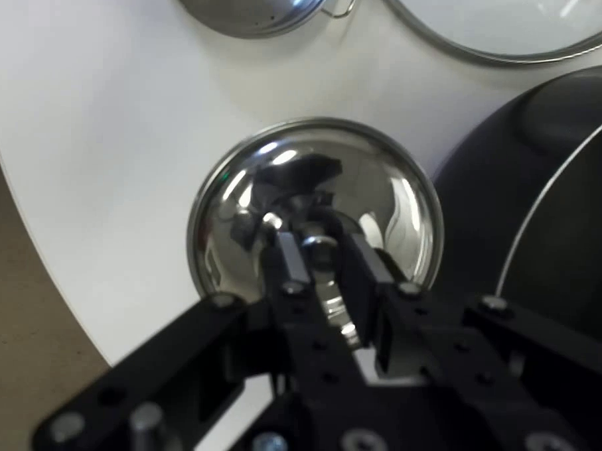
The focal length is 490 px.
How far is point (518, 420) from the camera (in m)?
0.08
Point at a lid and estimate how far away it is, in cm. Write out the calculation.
Pixel: (320, 163)
Endpoints: (189, 217), (436, 196)
Size in pixels = √((436 − 189)² + (217 − 196)²) = 248 px
Real size ≈ 9.7 cm
Distance from the camera = focal length × real size ÷ size in pixels = 490 × 9.7 ÷ 248 = 19.2 cm
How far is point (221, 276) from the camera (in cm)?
19.3
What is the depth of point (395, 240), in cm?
19.3
